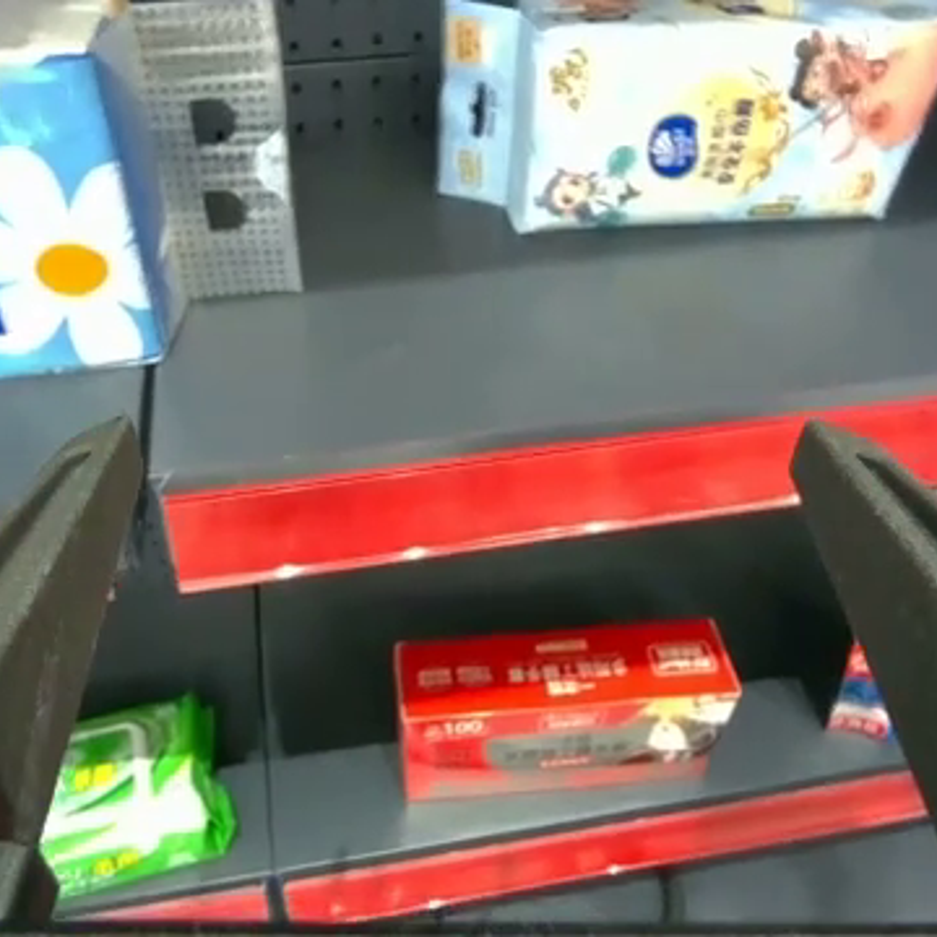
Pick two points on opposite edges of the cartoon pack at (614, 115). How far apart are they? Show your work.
Physical size ≈ 24.5 cm
Endpoints: (443, 115), (925, 115)
Size in pixels = 925 − 443 = 482 px
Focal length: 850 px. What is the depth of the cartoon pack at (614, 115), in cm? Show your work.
Distance from the camera = focal length × physical size ÷ size in pixels = 850 × 24.5 ÷ 482 = 43.2 cm
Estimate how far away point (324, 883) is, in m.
0.642
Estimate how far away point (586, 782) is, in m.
0.657
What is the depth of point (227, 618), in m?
0.809
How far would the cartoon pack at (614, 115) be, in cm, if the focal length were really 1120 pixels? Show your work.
Distance from the camera = focal length × physical size ÷ size in pixels = 1120 × 24.5 ÷ 482 = 56.9 cm
